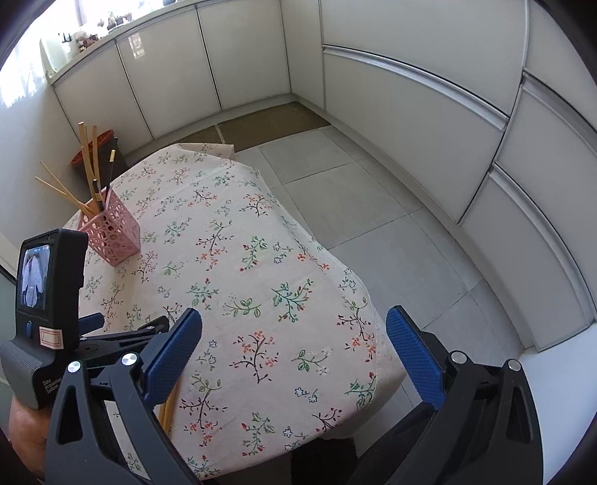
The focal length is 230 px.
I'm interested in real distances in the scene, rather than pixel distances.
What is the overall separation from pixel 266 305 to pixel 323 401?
4.86 inches

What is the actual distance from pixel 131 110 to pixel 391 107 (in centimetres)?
116.0

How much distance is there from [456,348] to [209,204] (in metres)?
0.61

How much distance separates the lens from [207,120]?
1065 mm

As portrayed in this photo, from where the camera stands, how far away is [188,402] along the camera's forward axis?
0.624 feet

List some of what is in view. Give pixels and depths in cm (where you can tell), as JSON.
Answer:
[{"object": "loose chopsticks", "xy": [170, 405]}, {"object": "red-rimmed bin", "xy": [111, 153]}, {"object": "holder", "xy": [112, 235], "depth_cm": 26.9}]

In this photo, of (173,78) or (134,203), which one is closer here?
(134,203)

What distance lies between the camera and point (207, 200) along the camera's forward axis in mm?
362

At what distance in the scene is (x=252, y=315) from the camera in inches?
9.69

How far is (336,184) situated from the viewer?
0.74 m

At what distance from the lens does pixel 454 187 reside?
0.46 meters

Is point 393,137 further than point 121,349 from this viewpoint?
Yes

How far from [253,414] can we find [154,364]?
17.3cm

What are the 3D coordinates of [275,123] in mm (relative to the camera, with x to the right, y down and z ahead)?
(-96, -616, 1034)

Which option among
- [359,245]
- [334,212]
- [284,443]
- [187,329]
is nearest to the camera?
[187,329]

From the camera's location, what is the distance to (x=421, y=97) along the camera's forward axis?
415 mm

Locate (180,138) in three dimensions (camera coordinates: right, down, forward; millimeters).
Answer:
(-636, -601, 1069)

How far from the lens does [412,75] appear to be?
1.300 feet
